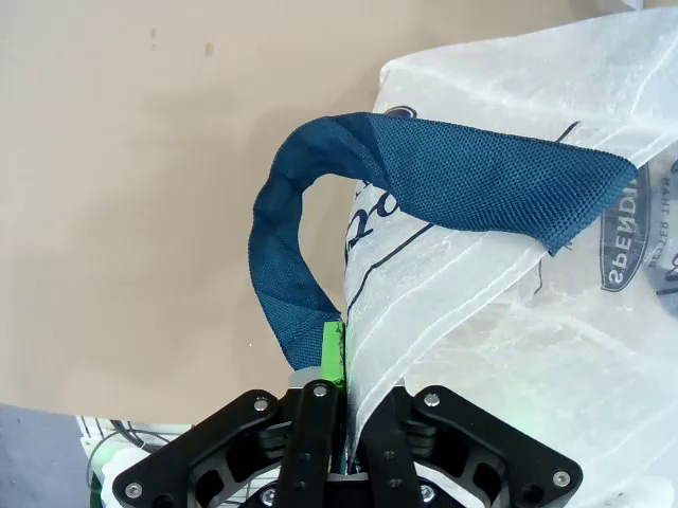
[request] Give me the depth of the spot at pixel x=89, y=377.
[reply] 0.378 m
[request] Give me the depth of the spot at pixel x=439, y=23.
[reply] 0.336 m
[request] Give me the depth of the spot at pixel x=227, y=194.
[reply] 0.352 m
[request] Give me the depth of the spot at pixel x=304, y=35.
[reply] 0.322 m
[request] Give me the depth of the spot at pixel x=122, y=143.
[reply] 0.321 m
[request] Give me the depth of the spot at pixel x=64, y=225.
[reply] 0.330 m
